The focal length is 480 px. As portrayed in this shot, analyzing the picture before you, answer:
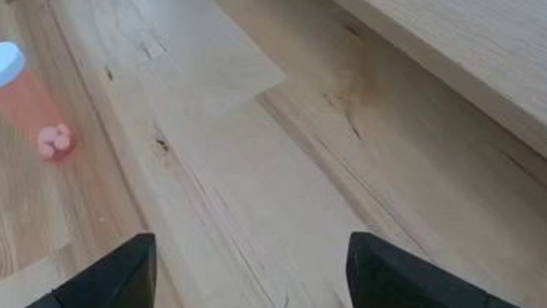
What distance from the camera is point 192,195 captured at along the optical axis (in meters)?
0.216

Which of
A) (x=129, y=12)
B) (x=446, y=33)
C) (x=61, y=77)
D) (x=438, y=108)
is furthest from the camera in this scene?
(x=129, y=12)

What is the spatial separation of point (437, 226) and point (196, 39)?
7.04 inches

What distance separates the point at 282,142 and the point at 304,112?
0.066 ft

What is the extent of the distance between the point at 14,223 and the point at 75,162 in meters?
0.044

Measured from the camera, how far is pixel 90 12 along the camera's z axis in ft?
1.108

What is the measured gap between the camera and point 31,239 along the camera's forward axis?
215 mm

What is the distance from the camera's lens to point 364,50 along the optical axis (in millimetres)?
257

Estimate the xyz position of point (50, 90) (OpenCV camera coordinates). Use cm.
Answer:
(-14.1, -4.0, 28.8)

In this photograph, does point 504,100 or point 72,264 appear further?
point 72,264

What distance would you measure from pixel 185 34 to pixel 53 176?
12.0 centimetres

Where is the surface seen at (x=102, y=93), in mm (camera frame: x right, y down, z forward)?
(-102, -36, 275)

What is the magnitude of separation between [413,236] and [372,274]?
9.7cm

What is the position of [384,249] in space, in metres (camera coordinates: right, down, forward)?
(0.021, 0.019, 0.097)

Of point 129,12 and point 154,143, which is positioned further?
point 129,12

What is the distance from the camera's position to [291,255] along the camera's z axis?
18.8cm

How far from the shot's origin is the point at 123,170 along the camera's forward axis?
0.233 m

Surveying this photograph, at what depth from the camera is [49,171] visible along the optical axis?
24.2cm

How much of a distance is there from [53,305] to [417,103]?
7.61 inches

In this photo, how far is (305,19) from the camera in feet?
0.929

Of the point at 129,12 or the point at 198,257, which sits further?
the point at 129,12

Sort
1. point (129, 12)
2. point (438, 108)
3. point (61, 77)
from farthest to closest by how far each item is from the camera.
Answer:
point (129, 12) → point (61, 77) → point (438, 108)

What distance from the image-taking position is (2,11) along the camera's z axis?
1.209ft
